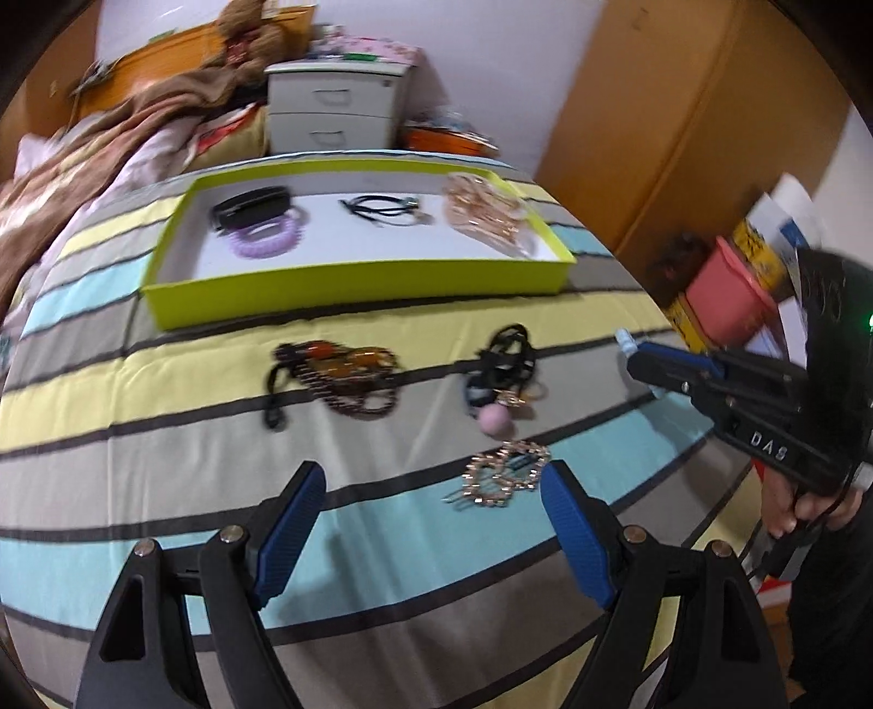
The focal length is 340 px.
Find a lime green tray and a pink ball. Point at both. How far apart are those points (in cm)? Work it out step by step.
Lime green tray: pixel (195, 281), depth ≈ 13.2 cm
Pink ball: pixel (495, 419), depth ≈ 15.5 cm
Gap across the image ≈ 16.2 cm
Depth gap = 15.5 - 13.2 = 2.3 cm
Straight-line distance = √(gap across the image² + depth gap²) = √(16.2² + 2.3²) = 16.4 cm
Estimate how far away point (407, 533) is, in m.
0.127
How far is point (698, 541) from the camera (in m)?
0.145
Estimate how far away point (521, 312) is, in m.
0.218
